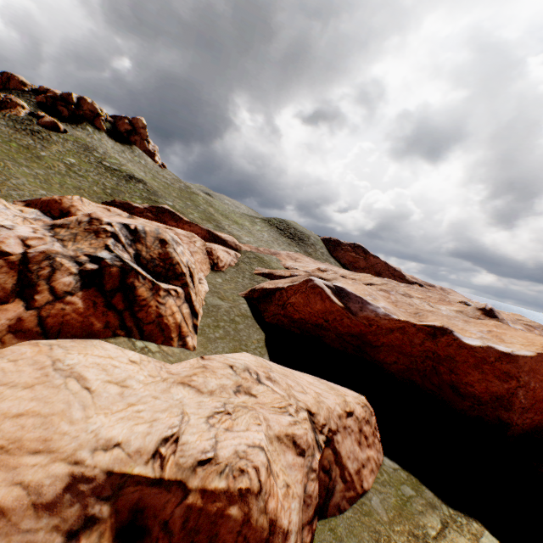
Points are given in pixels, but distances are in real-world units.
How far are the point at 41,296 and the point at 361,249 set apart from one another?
65826mm

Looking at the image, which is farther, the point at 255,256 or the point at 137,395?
the point at 255,256

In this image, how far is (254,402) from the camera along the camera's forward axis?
11633mm

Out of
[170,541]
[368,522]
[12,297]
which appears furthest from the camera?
[368,522]

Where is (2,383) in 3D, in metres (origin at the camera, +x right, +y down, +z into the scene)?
(-8.67, 3.59, 8.74)

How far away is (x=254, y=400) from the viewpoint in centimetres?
1180

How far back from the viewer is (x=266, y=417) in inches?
421

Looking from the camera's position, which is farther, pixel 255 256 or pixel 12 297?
pixel 255 256

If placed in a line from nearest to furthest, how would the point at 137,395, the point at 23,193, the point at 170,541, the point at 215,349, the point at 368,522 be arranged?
the point at 170,541 → the point at 137,395 → the point at 368,522 → the point at 215,349 → the point at 23,193

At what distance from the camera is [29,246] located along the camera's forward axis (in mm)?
12906

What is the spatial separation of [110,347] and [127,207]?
27177 mm

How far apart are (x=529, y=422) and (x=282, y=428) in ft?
81.7

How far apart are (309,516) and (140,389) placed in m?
7.82

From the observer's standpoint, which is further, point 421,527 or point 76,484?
point 421,527

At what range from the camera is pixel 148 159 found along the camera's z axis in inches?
2448

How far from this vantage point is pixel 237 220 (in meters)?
58.2

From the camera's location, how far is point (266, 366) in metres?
15.7

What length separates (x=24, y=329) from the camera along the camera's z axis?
1102 centimetres

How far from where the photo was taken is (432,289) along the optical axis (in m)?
70.3

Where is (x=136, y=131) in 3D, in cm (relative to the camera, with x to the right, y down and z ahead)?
(-3156, -3274, 6331)

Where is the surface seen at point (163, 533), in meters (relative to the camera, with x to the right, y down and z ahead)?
(-2.83, 6.85, 7.10)

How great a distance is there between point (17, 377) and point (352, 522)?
14468 millimetres

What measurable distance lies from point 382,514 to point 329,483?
3353 millimetres
